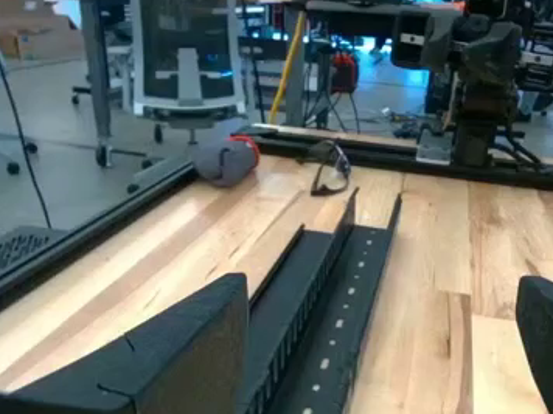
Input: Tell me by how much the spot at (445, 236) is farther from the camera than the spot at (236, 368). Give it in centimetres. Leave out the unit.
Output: 41.7
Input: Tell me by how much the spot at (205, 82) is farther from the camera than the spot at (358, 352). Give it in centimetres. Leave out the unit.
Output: 206.9
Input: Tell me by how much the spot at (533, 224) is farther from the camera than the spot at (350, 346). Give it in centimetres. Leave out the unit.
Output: 19.2
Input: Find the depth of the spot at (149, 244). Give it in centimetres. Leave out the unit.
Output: 51.1
